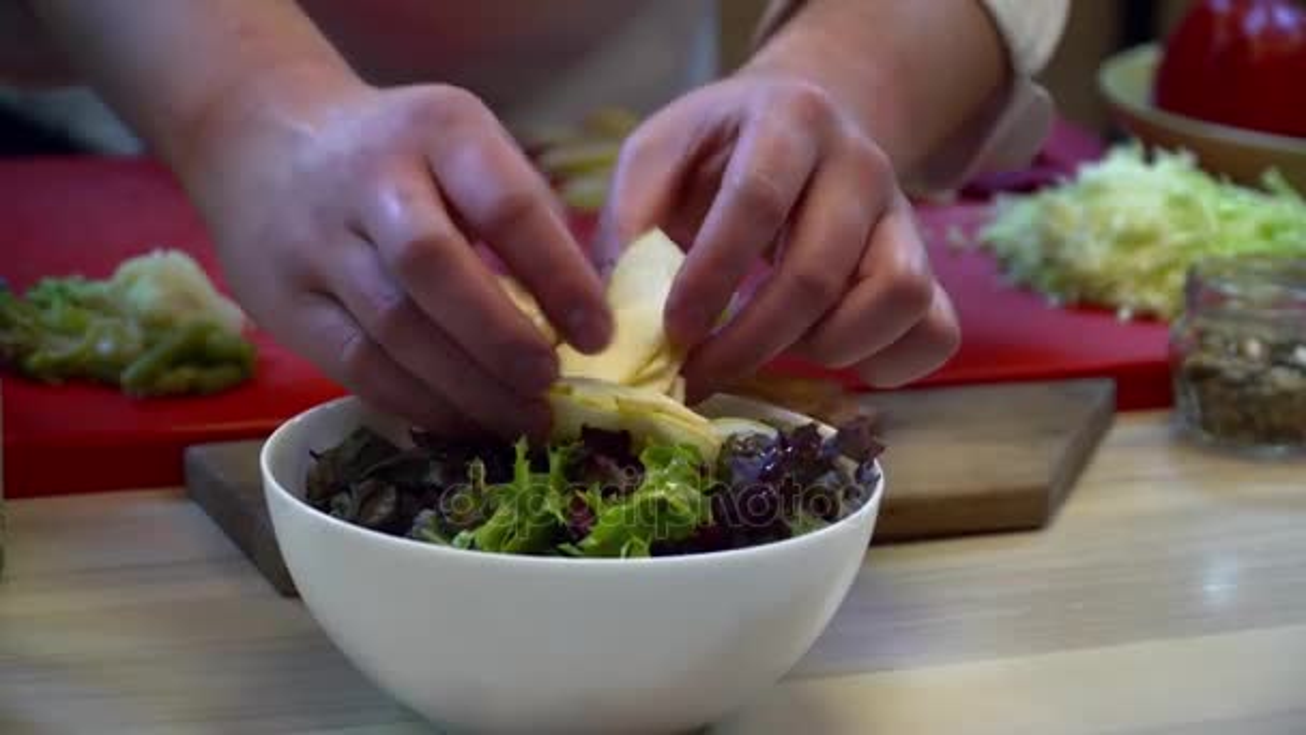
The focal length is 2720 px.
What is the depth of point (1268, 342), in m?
1.020
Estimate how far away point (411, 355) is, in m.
0.791
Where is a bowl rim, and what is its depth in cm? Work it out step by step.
Pixel: (555, 561)
Endpoints: (267, 497), (873, 531)
Span in pixels = √((873 − 267)² + (531 − 497)²) = 607 px
True span ≈ 16.5 cm
Distance = focal length × true span ÷ span in pixels = 2720 × 16.5 ÷ 607 = 73.9 cm
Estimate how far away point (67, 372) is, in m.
1.021
